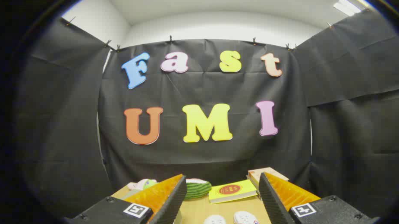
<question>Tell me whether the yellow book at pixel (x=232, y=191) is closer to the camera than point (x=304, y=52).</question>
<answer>yep</answer>
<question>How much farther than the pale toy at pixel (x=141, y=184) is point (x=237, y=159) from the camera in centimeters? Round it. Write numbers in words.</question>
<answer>twenty-nine centimetres</answer>
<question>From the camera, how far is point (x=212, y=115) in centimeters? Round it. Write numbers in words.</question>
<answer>one hundred five centimetres</answer>
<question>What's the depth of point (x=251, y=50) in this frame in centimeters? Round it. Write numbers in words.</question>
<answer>one hundred twenty-one centimetres</answer>
